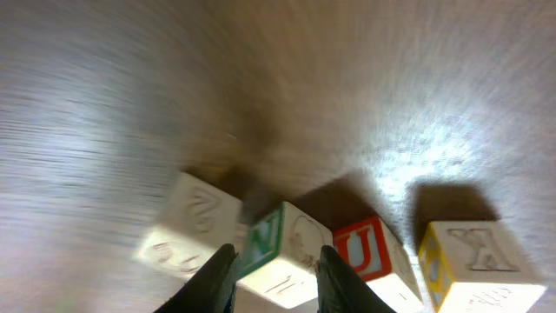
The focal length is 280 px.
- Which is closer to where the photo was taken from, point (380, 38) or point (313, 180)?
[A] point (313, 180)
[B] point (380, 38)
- B
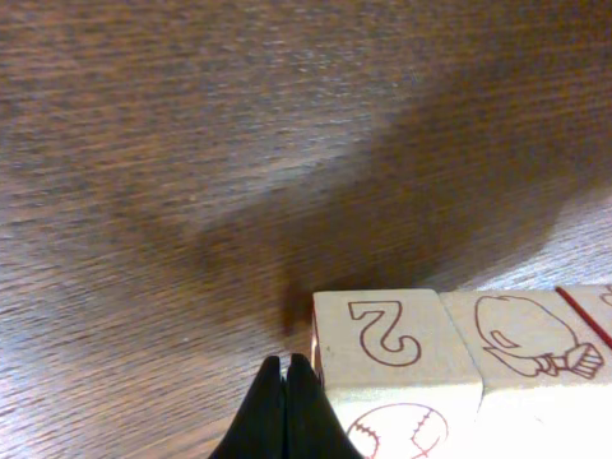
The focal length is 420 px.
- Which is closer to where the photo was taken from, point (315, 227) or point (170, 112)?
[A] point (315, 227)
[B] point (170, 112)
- B
